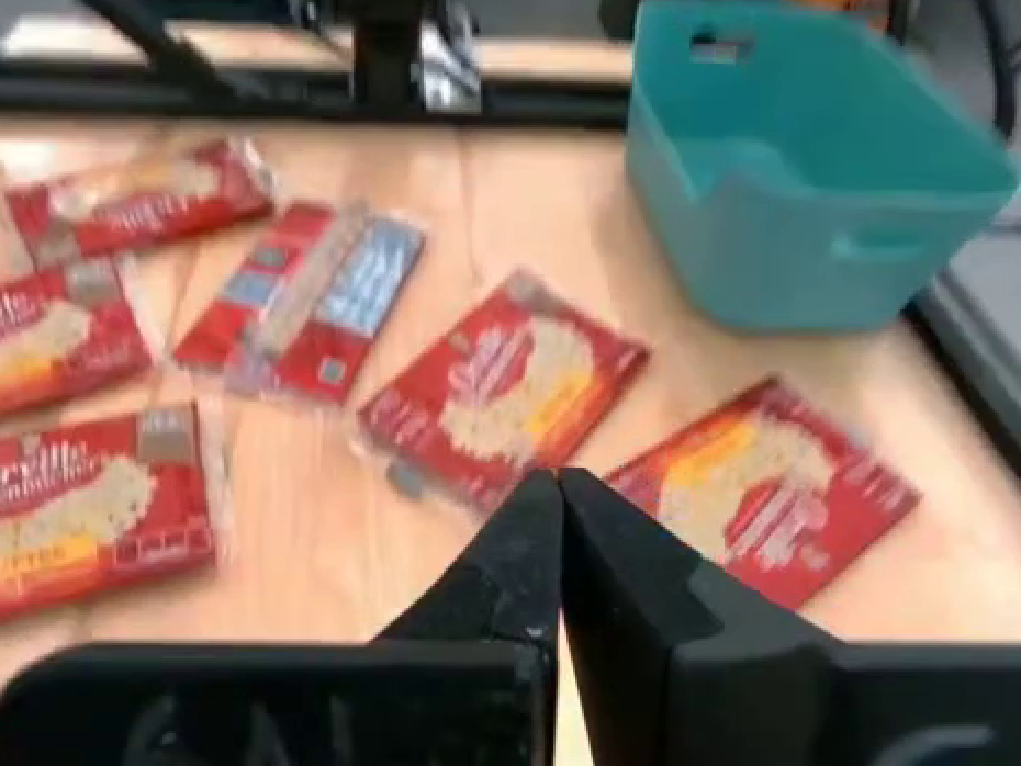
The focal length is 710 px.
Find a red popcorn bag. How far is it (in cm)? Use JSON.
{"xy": [150, 203], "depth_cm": 49.2}
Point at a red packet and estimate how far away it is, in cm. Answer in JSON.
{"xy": [765, 488], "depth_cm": 37.5}
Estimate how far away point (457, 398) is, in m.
0.398
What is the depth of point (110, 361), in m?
0.394
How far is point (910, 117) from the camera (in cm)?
48.5
